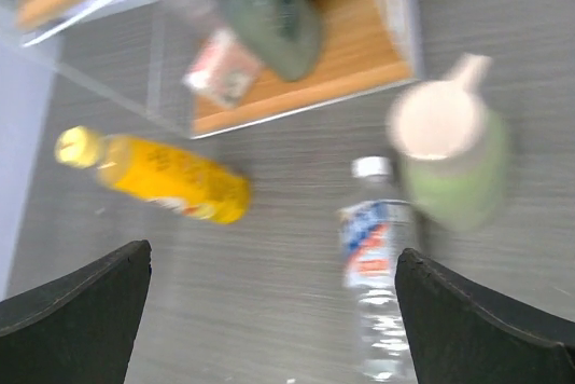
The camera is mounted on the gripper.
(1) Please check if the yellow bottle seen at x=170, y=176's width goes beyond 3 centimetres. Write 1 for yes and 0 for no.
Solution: 1
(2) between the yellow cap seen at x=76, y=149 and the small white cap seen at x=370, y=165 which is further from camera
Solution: small white cap
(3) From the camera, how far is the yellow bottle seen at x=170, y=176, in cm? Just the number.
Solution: 40.1
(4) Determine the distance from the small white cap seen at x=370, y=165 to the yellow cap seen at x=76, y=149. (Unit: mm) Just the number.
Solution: 254
